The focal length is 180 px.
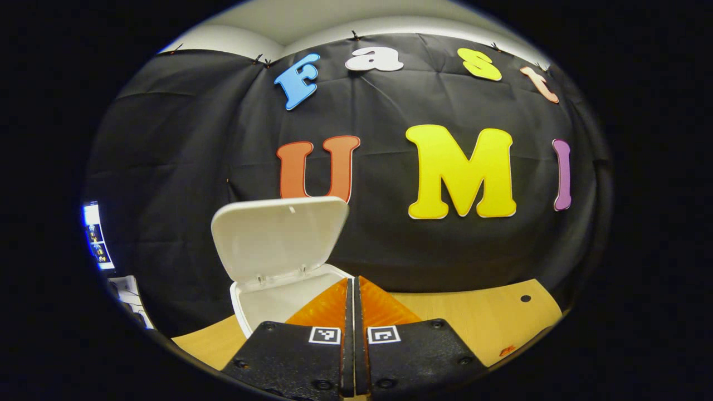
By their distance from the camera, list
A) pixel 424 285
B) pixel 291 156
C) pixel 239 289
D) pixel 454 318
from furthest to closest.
pixel 291 156 → pixel 424 285 → pixel 454 318 → pixel 239 289

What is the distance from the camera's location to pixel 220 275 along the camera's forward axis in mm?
559

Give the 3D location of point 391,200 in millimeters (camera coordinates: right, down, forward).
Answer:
(103, -16, 484)

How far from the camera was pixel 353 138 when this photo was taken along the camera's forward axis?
0.506 metres

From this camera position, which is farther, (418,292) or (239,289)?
(418,292)

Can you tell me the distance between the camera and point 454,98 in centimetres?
40.3

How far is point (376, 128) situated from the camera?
48.7 centimetres

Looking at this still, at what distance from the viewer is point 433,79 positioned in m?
0.413

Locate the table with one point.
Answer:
[473, 322]

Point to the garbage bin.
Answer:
(262, 301)

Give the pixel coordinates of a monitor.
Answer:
(95, 237)

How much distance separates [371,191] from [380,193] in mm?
25

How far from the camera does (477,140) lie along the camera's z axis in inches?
15.55

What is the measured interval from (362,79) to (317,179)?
448 mm

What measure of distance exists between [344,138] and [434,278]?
22.58 inches

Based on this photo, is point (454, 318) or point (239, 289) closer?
point (239, 289)

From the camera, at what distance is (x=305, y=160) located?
1.794 ft

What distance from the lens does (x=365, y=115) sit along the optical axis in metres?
0.496

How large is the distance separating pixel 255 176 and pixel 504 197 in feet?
2.735

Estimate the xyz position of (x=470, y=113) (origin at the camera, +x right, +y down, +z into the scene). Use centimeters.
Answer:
(35.9, -32.5, 39.3)
